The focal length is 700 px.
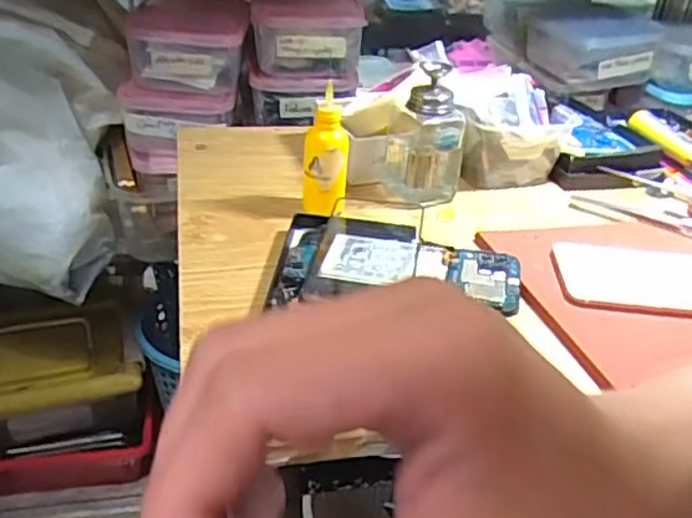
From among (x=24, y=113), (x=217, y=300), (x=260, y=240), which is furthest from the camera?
(x=24, y=113)

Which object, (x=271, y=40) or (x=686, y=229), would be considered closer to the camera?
(x=686, y=229)

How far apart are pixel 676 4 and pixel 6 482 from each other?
3.908 feet

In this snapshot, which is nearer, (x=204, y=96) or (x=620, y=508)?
(x=620, y=508)

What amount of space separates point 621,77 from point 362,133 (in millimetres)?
428

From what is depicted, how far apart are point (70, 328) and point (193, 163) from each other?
1.565 feet

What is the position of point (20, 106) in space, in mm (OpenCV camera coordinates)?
(-354, -166, 758)

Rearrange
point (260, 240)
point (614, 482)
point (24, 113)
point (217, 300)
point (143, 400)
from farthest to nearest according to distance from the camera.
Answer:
1. point (143, 400)
2. point (24, 113)
3. point (260, 240)
4. point (217, 300)
5. point (614, 482)

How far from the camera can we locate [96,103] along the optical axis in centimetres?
82.7

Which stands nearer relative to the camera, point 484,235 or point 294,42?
point 484,235

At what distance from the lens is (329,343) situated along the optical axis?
15.0 cm

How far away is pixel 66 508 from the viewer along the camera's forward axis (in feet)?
3.383

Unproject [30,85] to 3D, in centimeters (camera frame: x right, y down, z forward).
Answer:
(-34.8, -19.2, 76.9)

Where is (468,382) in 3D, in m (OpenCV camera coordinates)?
(0.025, 0.025, 0.141)

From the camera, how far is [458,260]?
493 mm

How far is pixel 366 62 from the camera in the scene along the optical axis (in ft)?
3.624

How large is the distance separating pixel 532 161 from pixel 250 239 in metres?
0.279

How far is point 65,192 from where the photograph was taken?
78.0 centimetres

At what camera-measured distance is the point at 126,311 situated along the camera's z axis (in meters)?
1.130

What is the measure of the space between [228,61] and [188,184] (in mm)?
233

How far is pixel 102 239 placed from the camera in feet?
2.781

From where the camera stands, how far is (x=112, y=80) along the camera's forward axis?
2.711 feet

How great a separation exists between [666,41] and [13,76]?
76.2 cm
